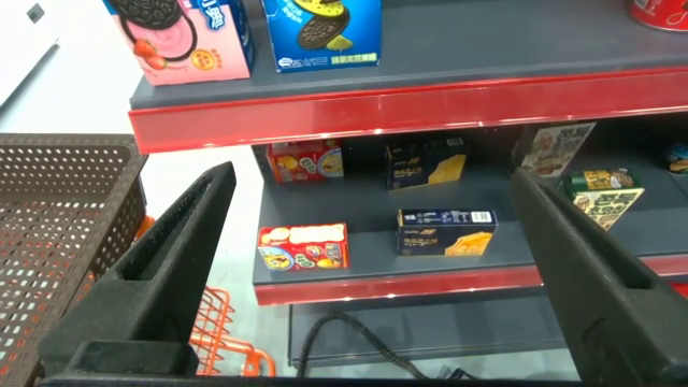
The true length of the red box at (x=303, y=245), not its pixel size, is 16.6 centimetres.
